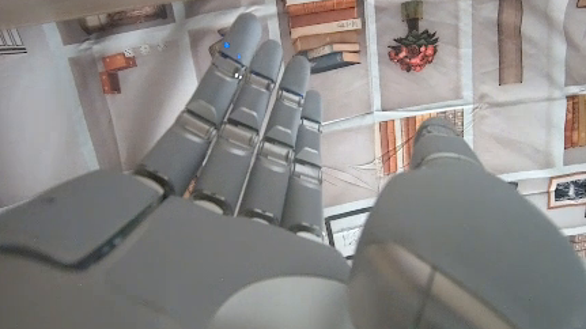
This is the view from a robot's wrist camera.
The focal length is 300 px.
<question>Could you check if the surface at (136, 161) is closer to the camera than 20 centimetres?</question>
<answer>No.</answer>
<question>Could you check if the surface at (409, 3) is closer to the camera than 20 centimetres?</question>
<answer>No.</answer>
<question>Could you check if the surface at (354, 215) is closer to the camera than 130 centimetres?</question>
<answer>Yes.</answer>
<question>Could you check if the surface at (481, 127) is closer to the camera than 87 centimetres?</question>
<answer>Yes.</answer>
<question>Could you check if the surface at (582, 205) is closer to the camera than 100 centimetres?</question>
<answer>Yes.</answer>
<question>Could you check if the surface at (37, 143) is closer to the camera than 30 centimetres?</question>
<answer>No.</answer>
